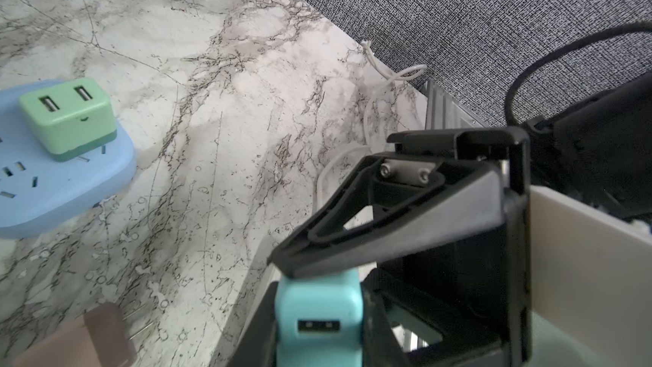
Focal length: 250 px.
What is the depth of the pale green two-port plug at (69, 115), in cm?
16.3
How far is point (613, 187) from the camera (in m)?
0.128
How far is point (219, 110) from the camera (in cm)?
30.0
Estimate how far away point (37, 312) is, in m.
0.167
